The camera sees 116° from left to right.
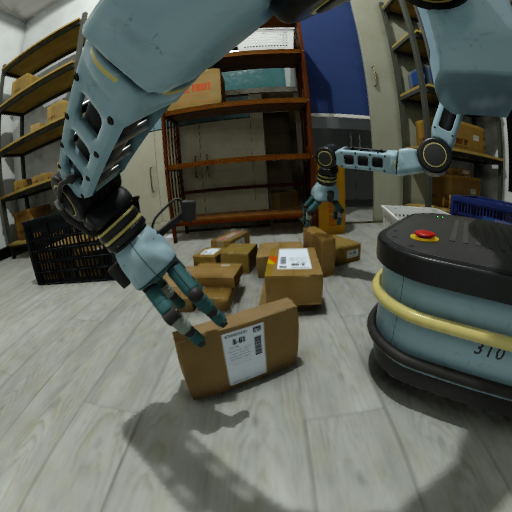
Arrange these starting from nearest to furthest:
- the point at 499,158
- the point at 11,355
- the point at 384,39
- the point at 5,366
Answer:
the point at 5,366 → the point at 11,355 → the point at 499,158 → the point at 384,39

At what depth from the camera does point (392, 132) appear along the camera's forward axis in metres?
1.439

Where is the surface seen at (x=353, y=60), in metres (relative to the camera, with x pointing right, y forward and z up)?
(0.713, 1.372, 1.429)

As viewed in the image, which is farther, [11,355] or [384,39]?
[384,39]

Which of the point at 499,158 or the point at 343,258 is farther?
the point at 499,158

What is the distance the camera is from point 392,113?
1.395m

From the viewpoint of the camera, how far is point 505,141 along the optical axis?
1.087m

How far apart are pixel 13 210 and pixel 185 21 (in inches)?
110.43

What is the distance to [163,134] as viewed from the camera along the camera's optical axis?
1.227 m

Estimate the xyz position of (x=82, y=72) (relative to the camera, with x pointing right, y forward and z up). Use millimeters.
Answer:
(-96, 90, 101)

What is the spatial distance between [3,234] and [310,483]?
9.053 feet

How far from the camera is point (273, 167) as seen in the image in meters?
2.086

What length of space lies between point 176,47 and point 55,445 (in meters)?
0.506

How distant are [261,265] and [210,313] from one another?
1.824 ft

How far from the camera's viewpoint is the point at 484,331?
0.206 m

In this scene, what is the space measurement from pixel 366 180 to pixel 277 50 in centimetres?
163.6

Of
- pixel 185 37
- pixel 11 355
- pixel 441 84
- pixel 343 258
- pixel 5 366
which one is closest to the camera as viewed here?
pixel 185 37

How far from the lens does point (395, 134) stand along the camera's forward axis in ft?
4.730

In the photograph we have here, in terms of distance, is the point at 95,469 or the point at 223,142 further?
the point at 223,142

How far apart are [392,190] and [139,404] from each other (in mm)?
1826

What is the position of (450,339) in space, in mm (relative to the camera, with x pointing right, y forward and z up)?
(253, 250, -109)

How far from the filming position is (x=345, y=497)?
0.621 ft

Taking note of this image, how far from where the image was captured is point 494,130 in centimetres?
116.8
